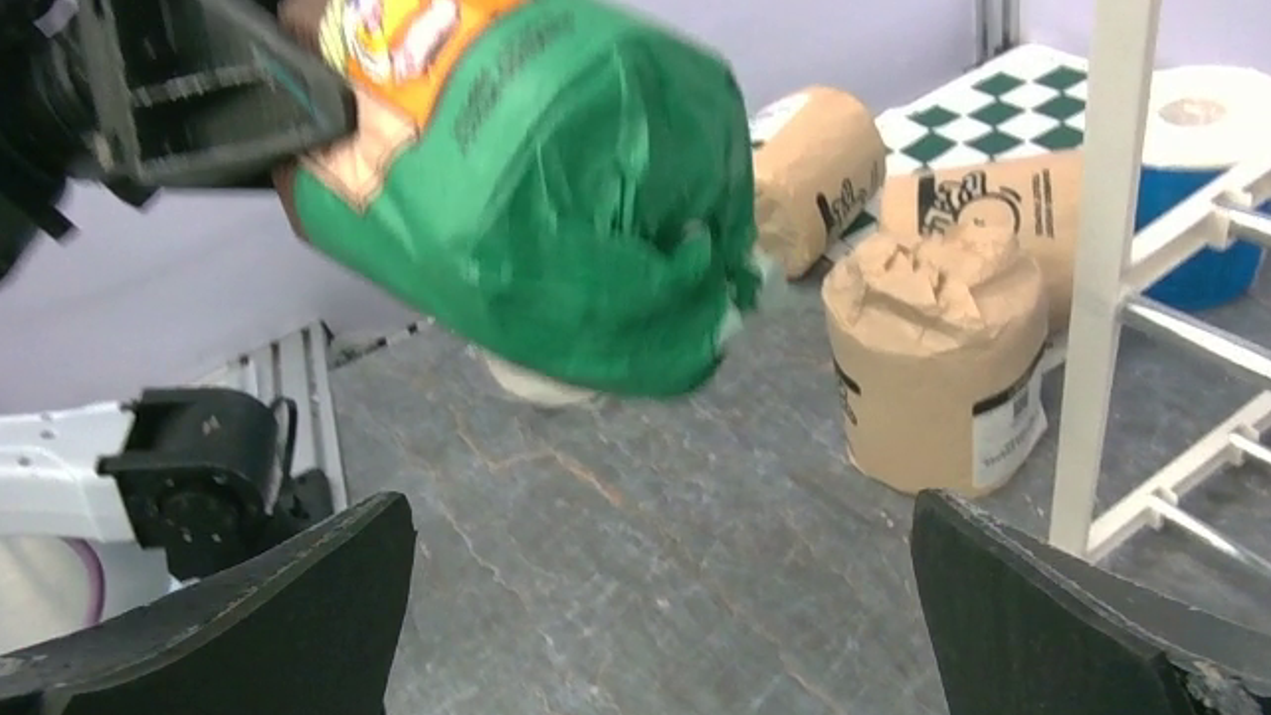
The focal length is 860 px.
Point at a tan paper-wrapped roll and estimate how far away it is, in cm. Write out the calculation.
Location: (933, 300)
Endpoints: (836, 368), (1039, 359)
Span in pixels = √((1039 - 836)² + (368 - 359)²) = 203 px
True span ≈ 9.8 cm
Distance from the camera = focal length × true span / span in pixels = 860 × 9.8 / 203 = 41.5 cm
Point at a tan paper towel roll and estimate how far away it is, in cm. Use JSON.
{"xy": [1014, 195], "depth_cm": 47.2}
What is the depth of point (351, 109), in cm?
23.3
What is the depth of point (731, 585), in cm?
46.5
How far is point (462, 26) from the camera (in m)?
0.210
